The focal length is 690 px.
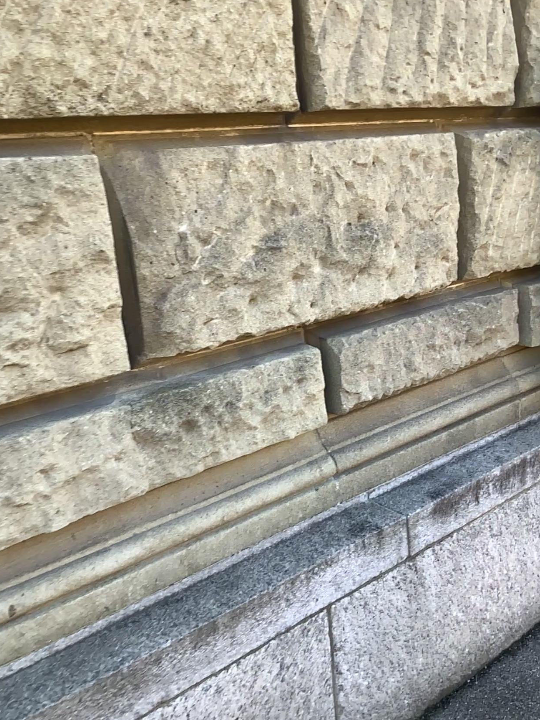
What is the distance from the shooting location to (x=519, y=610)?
2.38 m

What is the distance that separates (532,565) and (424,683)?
0.60 m

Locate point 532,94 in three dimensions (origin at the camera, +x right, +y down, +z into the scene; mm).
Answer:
(828, -839, 2214)

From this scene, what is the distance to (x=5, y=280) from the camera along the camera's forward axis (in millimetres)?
1249

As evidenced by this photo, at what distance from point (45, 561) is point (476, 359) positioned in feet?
4.85

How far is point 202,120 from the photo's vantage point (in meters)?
1.57

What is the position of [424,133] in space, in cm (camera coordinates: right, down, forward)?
(45, -65, 201)

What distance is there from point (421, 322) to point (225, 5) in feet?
3.30

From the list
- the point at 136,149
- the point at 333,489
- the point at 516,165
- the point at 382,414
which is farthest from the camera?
the point at 516,165

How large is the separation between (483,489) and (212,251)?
116 centimetres

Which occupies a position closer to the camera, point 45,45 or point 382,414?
point 45,45

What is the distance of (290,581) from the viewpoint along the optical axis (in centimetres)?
167

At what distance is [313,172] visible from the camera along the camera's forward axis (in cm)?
172

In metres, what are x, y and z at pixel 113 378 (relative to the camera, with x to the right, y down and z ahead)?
(-0.34, 0.04, 1.52)

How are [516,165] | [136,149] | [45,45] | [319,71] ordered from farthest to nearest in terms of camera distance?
[516,165]
[319,71]
[136,149]
[45,45]

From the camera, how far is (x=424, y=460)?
2149 mm

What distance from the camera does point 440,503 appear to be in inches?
79.2

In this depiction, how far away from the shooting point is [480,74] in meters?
2.04

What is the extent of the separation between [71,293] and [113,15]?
0.54m

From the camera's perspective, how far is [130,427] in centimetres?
145

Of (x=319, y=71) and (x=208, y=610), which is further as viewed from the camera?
(x=319, y=71)

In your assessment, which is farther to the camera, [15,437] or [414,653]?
[414,653]

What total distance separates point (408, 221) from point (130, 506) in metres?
1.08
